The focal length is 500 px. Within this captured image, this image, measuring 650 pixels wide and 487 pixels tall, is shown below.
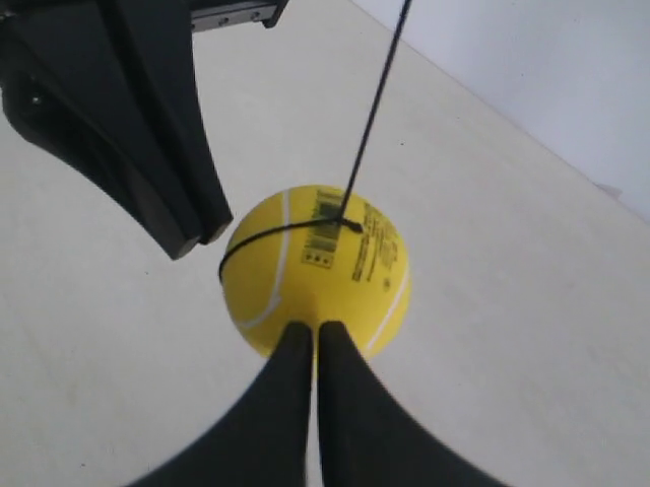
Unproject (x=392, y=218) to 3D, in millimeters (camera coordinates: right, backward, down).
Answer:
(53, -383, -3)

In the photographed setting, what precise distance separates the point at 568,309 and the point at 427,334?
11.6 cm

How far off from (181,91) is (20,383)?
0.671 feet

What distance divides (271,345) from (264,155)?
29.7 cm

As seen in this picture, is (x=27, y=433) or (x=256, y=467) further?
(x=27, y=433)

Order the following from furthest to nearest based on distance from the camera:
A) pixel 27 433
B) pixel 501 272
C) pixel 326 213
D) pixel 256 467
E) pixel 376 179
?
pixel 376 179
pixel 501 272
pixel 27 433
pixel 326 213
pixel 256 467

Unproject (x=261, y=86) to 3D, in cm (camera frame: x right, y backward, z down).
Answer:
(-5.8, -46.9, -12.8)

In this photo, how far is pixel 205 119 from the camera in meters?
0.419

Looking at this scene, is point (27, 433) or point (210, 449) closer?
point (210, 449)

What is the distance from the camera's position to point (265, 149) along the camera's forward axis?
0.408 m

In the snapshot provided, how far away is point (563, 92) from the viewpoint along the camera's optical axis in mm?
463

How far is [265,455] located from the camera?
0.213 ft

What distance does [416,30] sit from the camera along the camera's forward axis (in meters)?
0.567

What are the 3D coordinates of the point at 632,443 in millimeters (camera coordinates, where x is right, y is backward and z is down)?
(181, -296, 130)

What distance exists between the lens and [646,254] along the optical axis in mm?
419

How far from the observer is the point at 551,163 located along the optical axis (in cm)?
48.2

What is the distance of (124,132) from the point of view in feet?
0.383

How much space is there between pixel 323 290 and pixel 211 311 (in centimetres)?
19.6

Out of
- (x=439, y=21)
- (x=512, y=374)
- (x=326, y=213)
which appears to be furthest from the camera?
(x=439, y=21)

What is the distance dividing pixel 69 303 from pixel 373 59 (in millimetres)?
398

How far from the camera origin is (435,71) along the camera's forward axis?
0.558m

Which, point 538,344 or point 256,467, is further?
point 538,344

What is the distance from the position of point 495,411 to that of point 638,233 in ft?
0.803
